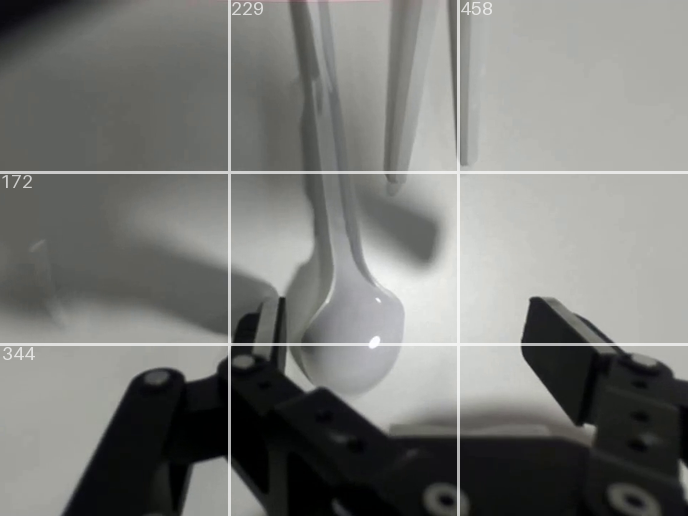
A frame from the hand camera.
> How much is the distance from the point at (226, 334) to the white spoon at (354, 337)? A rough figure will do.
5 centimetres
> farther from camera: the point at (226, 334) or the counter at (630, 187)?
The counter at (630, 187)
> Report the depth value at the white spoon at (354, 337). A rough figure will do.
18 centimetres
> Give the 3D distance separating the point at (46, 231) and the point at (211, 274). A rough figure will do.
5 centimetres
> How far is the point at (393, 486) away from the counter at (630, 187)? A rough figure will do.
18 centimetres
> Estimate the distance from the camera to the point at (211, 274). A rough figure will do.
14 centimetres
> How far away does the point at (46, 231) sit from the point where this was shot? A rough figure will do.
12 centimetres
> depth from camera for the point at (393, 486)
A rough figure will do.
7 centimetres
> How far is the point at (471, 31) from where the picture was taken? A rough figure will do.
15 centimetres
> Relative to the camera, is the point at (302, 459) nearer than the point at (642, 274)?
Yes
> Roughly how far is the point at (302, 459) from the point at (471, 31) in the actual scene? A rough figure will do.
13 centimetres
